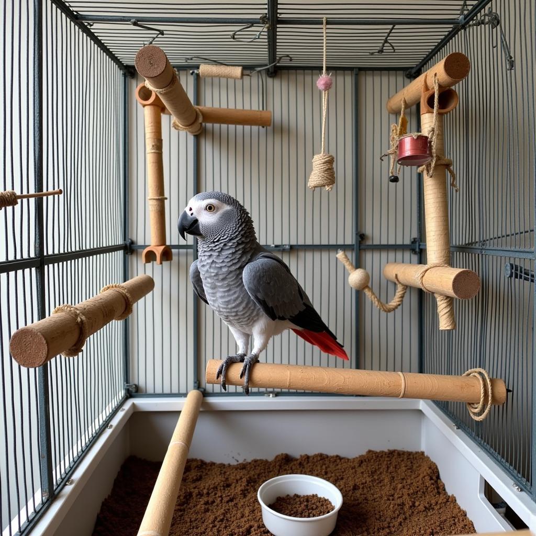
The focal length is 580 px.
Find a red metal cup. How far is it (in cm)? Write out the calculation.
Position in the image: (414, 150)
Edges: (398, 154), (429, 146)
Size in pixels = √((429 - 398)² + (154 - 146)²) = 32 px
Actual size ≈ 5.0 cm
Distance from the camera = focal length × actual size / size in pixels = 580 × 5.0 / 32 = 90.6 cm
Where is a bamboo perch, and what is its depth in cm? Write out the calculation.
Position in the image: (360, 382)
Edges: (205, 372), (506, 391)
Size in pixels = √((506 - 205)² + (391 - 372)²) = 302 px
Actual size ≈ 46.5 cm
Distance from the camera = focal length × actual size / size in pixels = 580 × 46.5 / 302 = 89.3 cm
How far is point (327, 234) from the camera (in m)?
1.282
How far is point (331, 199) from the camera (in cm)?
128.0
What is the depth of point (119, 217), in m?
1.241
